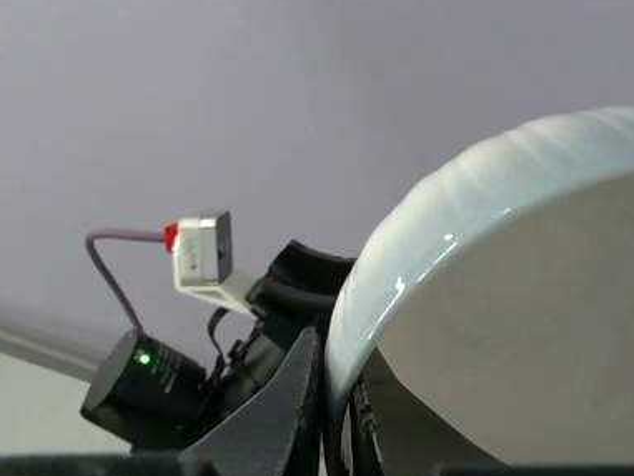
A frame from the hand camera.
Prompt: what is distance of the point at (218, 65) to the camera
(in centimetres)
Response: 62.6 cm

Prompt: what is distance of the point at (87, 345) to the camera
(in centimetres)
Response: 90.5 cm

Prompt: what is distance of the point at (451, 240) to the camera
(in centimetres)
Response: 9.0 cm

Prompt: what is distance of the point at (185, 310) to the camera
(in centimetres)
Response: 84.2 cm

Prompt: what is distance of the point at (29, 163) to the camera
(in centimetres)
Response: 72.7 cm

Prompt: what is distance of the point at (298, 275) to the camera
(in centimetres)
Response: 43.9 cm

